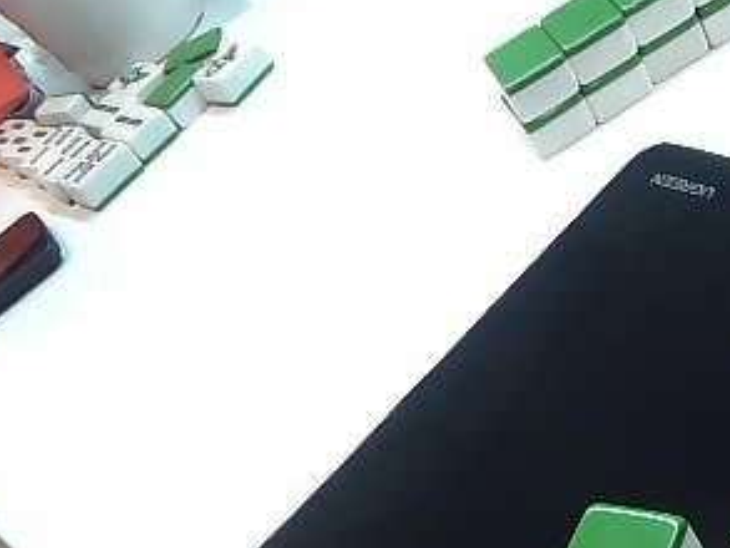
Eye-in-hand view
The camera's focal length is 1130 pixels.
i need the depth for the spot at (524, 504)
Report lengths in m. Roughly is fine.
0.40
Distance of the spot at (394, 402) from the lens? Report lengths in m. Roughly is fine.
0.49
Next: depth of the spot at (213, 143) minus depth of the spot at (240, 317). Report lengths in m. Roughly is fine.
0.17
